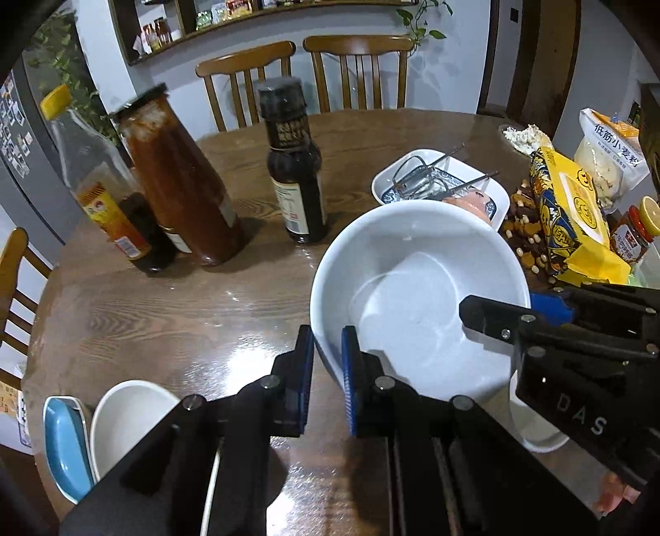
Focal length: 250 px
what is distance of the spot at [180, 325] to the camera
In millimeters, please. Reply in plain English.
It's 217 millimeters away.

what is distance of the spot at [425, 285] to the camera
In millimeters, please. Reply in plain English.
It's 155 millimeters away.

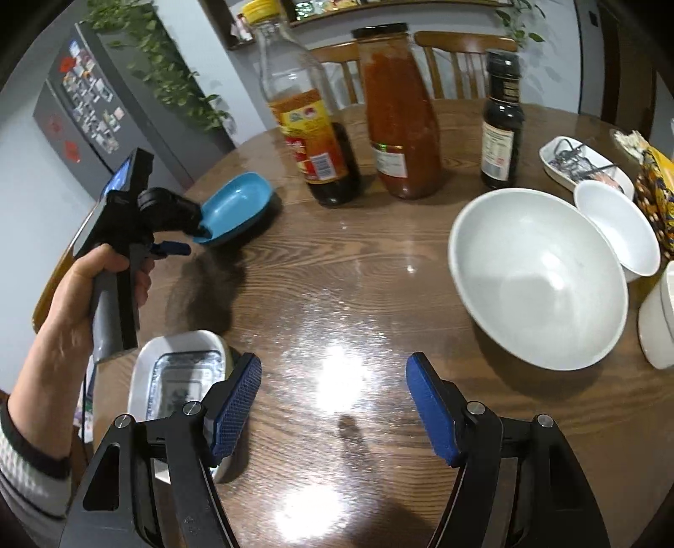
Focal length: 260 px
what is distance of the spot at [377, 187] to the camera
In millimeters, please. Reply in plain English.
It's 293 millimeters away.

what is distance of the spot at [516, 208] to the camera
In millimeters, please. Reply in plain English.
It's 165 millimeters away.

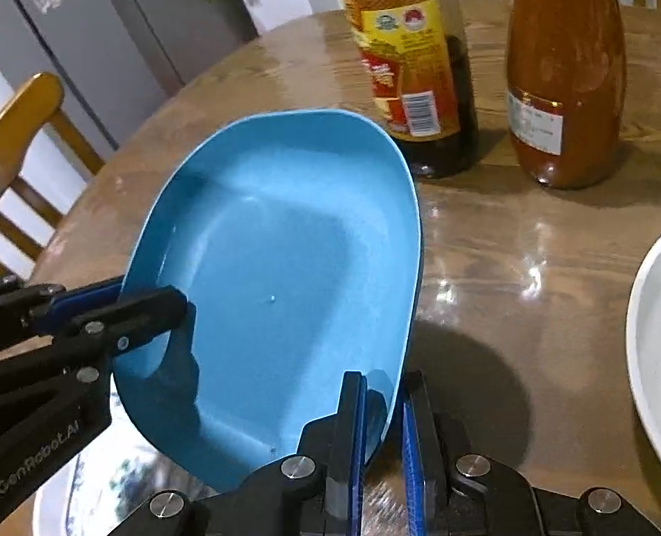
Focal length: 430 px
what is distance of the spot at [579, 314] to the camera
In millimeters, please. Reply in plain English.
It's 195 millimeters away.

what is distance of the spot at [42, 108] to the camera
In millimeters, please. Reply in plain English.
It's 538 millimeters away.

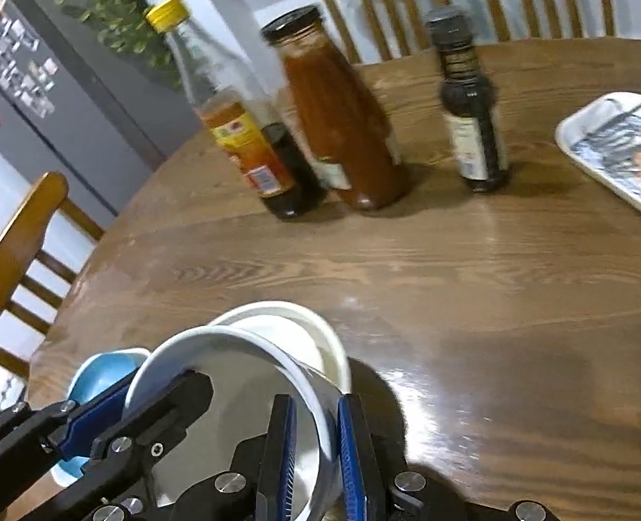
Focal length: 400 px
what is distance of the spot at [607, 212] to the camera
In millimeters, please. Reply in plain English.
It's 256 millimeters away.

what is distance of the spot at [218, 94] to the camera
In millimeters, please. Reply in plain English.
It's 308 millimeters away.

